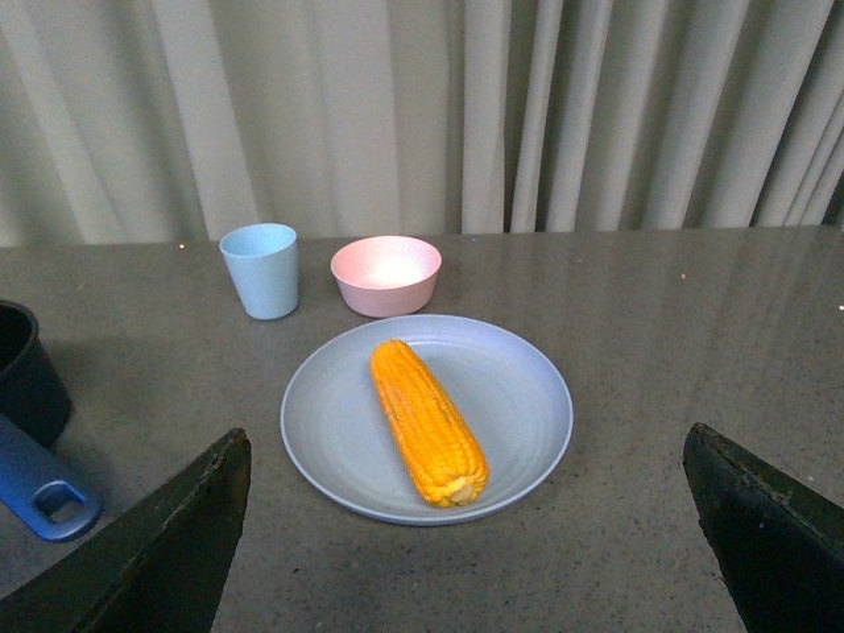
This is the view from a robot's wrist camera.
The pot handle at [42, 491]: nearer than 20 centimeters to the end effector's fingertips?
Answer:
No.
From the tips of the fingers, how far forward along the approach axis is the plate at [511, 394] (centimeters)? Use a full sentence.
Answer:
The approach depth from the fingertips to the plate at [511, 394] is about 28.1 centimeters.
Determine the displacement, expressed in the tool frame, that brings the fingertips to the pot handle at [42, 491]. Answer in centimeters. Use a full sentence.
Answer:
In the tool frame, the offset from the fingertips to the pot handle at [42, 491] is 20.3 centimeters to the left, 13.9 centimeters down and 11.1 centimeters forward.
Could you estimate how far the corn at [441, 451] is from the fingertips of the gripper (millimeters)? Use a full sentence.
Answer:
The straight-line distance between the gripper tips and the corn at [441, 451] is 253 millimeters.
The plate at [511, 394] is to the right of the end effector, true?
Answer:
Yes.
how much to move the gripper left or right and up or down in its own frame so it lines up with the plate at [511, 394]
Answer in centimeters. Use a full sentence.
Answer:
Aligning the claw with the plate at [511, 394] in the tool frame takes 6.6 centimeters to the right and 20.7 centimeters down.
